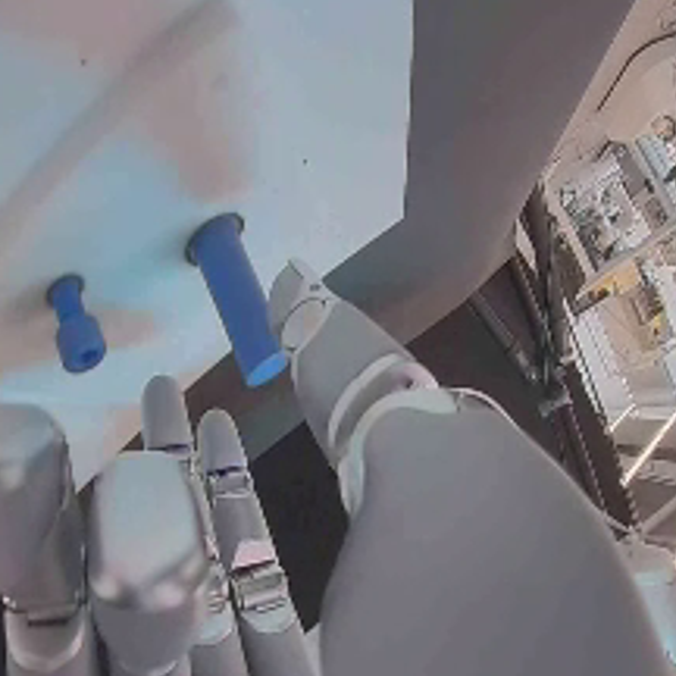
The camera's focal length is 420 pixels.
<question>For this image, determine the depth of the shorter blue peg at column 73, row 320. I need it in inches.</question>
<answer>4 in.</answer>
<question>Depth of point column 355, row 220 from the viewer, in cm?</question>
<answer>21 cm.</answer>
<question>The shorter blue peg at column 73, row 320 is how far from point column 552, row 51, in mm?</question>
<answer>216 mm.</answer>
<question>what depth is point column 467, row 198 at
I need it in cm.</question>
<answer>29 cm.</answer>
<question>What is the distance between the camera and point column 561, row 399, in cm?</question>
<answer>63 cm.</answer>
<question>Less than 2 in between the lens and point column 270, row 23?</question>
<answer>No.</answer>
